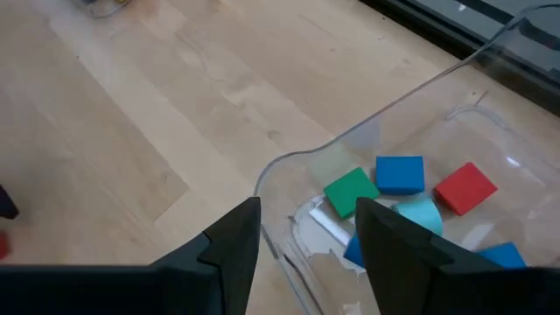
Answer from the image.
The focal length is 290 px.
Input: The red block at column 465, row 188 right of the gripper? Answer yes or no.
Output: yes
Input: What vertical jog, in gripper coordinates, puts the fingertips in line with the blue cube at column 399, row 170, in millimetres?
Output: down 38 mm
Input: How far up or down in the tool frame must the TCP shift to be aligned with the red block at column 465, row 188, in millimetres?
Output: down 48 mm
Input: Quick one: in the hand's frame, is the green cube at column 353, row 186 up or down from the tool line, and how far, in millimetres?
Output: down 52 mm
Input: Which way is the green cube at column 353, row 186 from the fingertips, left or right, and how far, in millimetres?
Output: right 49 mm
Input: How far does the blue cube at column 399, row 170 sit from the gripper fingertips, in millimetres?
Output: 161 mm
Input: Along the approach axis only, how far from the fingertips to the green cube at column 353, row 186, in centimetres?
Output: 12.4 cm
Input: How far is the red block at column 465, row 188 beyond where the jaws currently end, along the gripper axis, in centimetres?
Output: 11.3 cm
